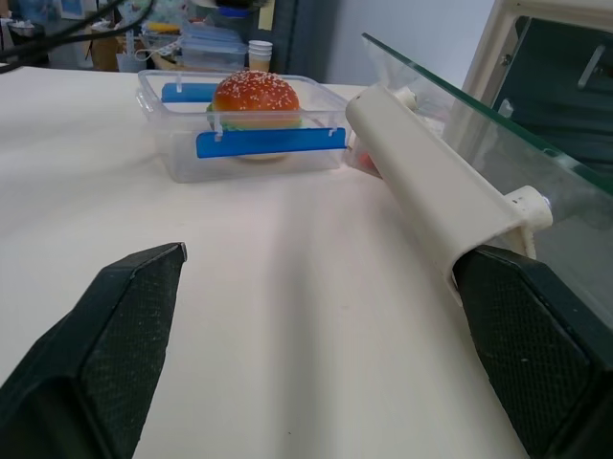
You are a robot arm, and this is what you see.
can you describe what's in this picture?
two dark gripper fingers reach over a white table, with one at a white handle on a glass panel and a burger in a clear plastic box with blue clips further back.
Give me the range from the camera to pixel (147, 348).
75 mm.
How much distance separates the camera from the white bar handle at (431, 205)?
113 mm.
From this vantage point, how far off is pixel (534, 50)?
246 mm.
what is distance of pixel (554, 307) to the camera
64 mm.
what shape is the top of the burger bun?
a rounded dome
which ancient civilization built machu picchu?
the inca
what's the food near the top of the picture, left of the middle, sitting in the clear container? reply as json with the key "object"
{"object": "burger"}
